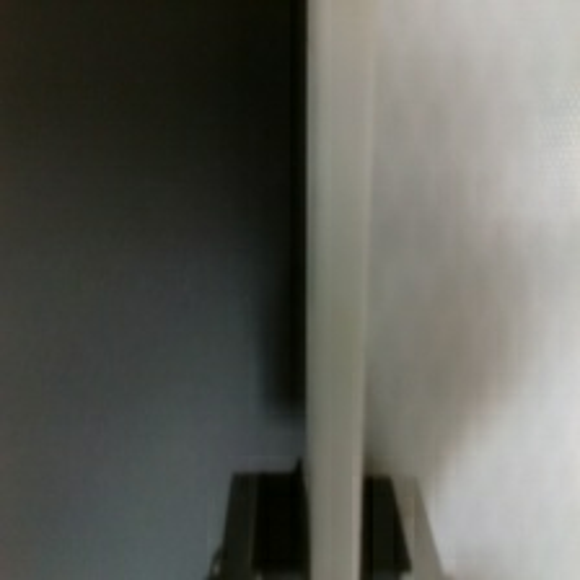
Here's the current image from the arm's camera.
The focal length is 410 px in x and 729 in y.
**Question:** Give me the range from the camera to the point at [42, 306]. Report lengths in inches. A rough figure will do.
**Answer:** I'd say 4 inches.

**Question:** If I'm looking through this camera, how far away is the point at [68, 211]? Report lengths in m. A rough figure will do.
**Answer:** Approximately 0.10 metres.

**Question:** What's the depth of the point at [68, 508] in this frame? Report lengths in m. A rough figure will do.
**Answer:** 0.11 metres, roughly.

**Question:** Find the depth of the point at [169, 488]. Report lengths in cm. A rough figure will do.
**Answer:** Estimated at 11 centimetres.

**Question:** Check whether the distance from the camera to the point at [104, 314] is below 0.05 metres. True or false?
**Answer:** false

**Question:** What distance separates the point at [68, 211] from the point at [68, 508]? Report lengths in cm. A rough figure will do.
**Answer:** It comes to 5 centimetres.

